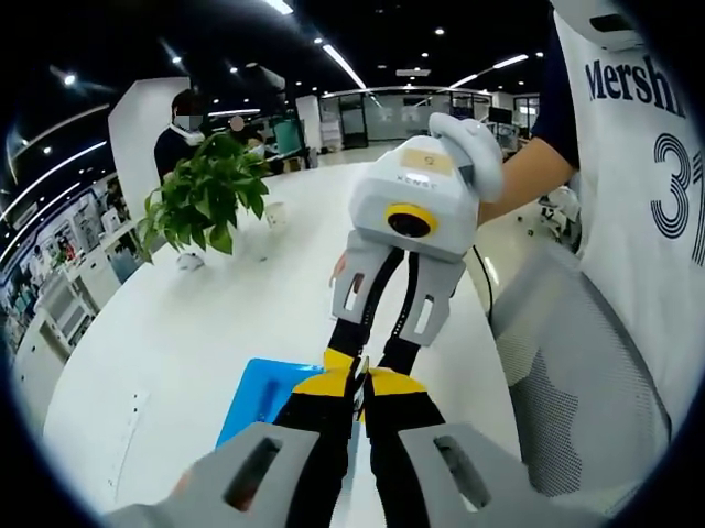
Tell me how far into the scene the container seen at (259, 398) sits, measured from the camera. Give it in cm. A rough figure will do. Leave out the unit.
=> 26
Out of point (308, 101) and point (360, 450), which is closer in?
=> point (360, 450)
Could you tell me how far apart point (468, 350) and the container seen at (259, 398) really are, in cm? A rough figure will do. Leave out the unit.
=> 30
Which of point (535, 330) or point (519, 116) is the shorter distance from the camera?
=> point (535, 330)
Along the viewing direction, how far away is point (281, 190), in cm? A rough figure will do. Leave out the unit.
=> 117
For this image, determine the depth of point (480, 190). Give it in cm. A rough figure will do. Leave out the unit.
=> 11
